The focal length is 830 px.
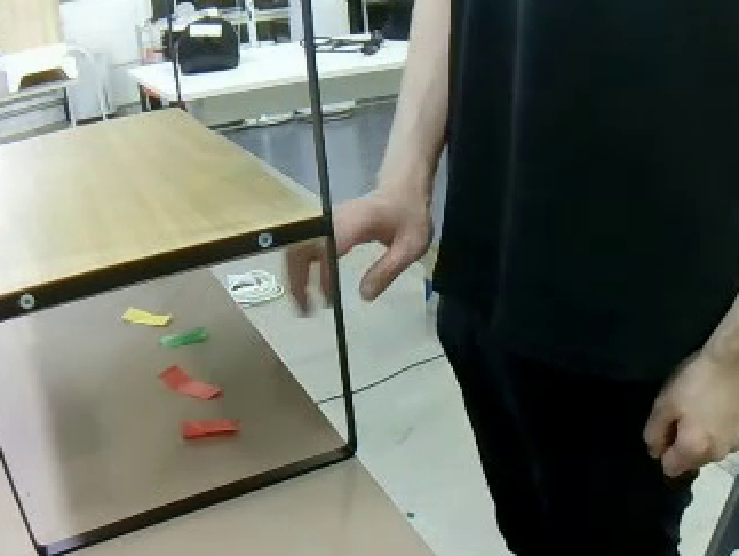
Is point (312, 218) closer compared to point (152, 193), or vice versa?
point (312, 218)

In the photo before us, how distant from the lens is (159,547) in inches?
17.72

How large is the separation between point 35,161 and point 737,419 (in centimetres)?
58.0

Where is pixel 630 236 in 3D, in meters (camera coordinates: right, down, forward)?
(0.183, -0.031, 0.562)

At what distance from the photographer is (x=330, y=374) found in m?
2.34

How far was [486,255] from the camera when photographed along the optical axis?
0.71 meters

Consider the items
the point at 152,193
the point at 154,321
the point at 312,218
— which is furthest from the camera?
the point at 154,321

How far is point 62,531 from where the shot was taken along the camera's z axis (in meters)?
0.47

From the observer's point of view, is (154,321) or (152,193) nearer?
(152,193)

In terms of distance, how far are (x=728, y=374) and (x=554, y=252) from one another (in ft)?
0.52

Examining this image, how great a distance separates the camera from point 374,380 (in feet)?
7.46

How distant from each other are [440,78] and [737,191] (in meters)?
0.30

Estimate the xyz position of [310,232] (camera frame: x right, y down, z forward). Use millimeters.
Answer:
(-33, -25, 453)

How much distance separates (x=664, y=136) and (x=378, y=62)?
5.095 ft

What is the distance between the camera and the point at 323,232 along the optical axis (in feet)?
1.49

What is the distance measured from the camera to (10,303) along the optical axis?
0.39 metres

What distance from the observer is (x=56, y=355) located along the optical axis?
68.5 cm

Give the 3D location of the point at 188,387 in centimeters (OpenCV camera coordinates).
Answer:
(-13.8, 8.1, 61.2)

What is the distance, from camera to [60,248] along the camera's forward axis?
17.45 inches

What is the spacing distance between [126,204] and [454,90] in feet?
1.04

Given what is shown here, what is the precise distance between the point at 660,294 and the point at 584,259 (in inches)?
2.39

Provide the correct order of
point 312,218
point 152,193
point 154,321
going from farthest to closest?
point 154,321
point 152,193
point 312,218
